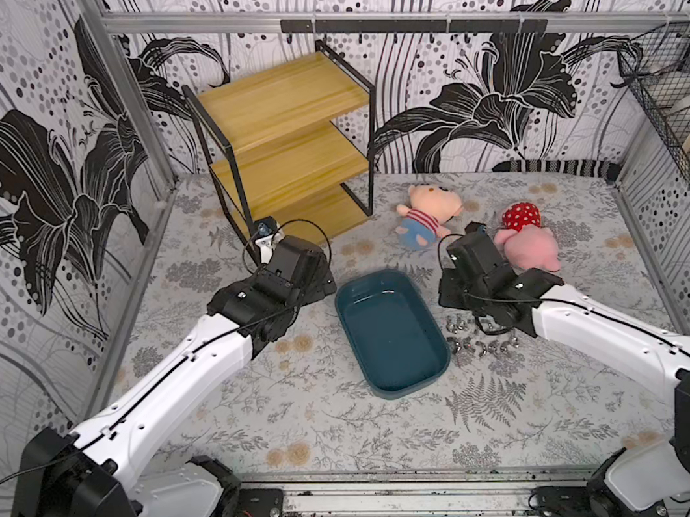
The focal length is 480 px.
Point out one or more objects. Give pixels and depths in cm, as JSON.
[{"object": "steel wing nut on mat", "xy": [457, 326], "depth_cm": 96.2}, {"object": "aluminium front rail", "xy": [439, 513], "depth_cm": 76.3}, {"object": "wooden three-tier shelf", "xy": [292, 140], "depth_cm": 108.4}, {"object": "teal plastic storage tray", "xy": [400, 350], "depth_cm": 92.8}]
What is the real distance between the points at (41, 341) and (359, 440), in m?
0.570
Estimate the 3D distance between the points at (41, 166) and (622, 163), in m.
1.276
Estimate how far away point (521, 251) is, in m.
1.002
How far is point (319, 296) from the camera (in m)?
0.735
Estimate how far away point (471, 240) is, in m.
0.678
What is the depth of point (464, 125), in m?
1.163
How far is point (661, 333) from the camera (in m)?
0.500
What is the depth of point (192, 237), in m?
1.117
